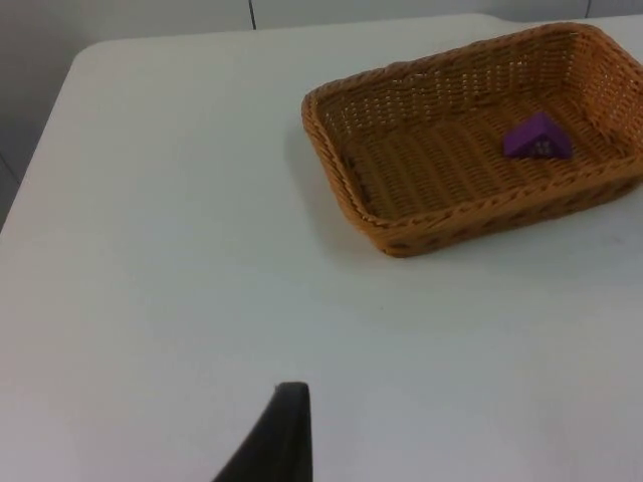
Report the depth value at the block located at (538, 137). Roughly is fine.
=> 56 cm
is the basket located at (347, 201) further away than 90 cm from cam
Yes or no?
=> no
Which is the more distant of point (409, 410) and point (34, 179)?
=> point (34, 179)
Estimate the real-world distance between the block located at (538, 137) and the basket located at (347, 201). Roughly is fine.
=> 20 cm
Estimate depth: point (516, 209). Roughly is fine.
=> 48 cm
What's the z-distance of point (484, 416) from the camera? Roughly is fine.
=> 43 cm
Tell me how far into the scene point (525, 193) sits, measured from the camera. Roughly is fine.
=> 48 cm
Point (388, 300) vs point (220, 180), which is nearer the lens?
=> point (388, 300)
